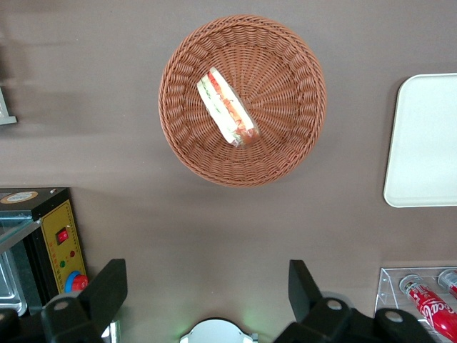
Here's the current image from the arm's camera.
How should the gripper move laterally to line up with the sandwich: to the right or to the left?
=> Right.
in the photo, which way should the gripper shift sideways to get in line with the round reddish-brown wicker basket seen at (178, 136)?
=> Left.
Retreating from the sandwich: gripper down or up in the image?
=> Down.
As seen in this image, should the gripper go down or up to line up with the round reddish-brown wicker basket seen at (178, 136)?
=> Up.
